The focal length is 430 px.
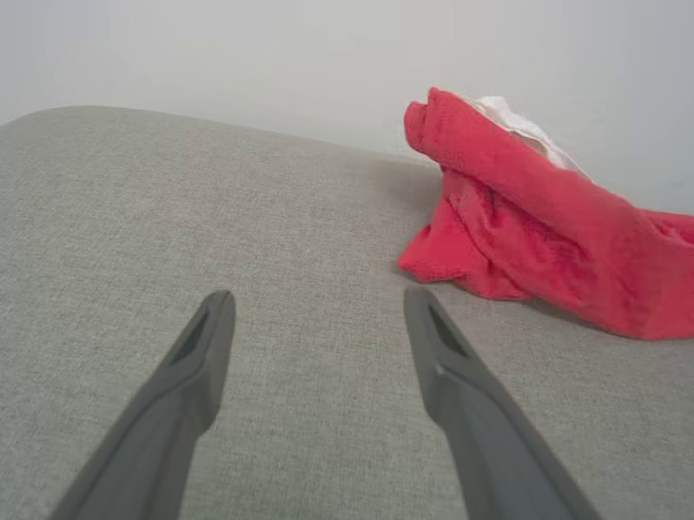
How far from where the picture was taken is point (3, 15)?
0.51 meters

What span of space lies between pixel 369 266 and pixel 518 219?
3.71 inches

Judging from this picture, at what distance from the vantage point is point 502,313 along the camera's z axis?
0.27 m

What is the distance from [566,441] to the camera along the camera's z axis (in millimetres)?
216

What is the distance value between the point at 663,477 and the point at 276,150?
342mm

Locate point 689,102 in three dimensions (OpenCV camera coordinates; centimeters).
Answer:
(45.8, -21.0, 56.0)

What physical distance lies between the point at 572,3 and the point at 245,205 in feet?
1.55

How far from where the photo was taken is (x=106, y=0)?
0.50m

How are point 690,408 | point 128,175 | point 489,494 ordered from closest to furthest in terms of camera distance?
point 489,494, point 690,408, point 128,175

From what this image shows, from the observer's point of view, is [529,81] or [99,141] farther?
[529,81]

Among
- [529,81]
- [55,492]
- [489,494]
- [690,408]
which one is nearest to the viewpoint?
[489,494]

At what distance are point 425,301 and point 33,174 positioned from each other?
34.4 cm

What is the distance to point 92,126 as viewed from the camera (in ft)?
1.23

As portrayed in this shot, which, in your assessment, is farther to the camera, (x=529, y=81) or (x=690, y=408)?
(x=529, y=81)

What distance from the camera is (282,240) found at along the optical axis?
11.18 inches

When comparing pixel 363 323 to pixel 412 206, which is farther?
pixel 412 206

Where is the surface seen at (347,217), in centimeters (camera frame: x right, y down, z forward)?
(0.1, -3.2, 31.3)

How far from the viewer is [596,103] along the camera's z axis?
568 millimetres

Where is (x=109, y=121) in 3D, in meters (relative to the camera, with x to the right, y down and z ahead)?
(-0.227, -0.133, 0.387)

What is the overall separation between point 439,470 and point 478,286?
0.367ft

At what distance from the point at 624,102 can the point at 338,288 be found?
53.5cm

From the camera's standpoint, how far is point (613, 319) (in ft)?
0.85

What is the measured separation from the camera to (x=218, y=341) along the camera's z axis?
3.47 inches
